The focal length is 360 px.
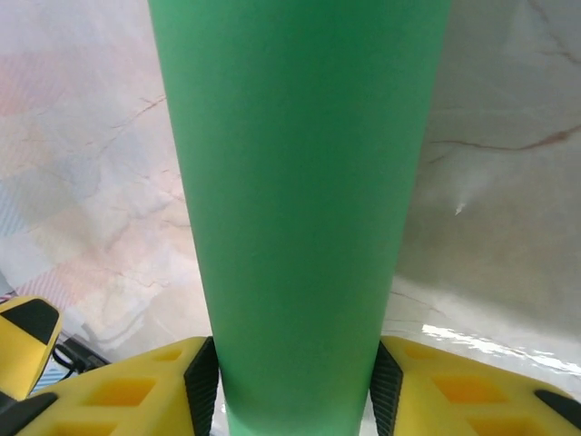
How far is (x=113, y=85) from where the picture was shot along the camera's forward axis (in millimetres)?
145

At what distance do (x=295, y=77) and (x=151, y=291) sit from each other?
0.21m

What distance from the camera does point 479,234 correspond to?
87mm

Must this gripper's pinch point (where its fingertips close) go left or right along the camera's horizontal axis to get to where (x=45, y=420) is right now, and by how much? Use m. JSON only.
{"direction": "left", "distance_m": 0.039}

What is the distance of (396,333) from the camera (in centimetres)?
12.0

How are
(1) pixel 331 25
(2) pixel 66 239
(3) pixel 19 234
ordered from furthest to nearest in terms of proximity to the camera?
(3) pixel 19 234 > (2) pixel 66 239 > (1) pixel 331 25

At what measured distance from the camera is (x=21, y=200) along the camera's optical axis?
11.77 inches

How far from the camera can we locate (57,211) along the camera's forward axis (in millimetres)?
259

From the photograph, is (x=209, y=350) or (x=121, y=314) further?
(x=121, y=314)

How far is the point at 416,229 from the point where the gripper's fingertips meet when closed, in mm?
47

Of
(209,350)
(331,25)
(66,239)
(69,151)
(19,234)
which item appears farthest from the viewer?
(19,234)

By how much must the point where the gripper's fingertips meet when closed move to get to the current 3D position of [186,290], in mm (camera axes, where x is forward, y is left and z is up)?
(104, 56, -4)

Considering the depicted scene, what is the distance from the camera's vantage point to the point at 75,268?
301mm

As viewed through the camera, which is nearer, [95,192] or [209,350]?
[209,350]

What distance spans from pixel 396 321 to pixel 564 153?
0.227 feet

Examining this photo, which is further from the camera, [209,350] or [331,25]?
[209,350]

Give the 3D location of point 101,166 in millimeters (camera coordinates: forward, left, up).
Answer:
(185, 97, 28)

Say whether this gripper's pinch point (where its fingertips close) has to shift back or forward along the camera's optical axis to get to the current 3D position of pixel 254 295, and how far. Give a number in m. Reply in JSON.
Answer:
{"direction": "back", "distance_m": 0.029}

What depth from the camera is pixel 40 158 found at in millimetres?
229

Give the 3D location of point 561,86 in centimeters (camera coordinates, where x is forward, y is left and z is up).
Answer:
(6.5, -5.1, 2.4)

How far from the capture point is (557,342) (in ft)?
0.29

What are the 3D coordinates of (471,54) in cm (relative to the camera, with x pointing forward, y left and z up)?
(7.0, -3.7, 3.3)

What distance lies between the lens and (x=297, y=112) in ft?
0.15

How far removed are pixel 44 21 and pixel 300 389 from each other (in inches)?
6.98

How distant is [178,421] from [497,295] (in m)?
0.08
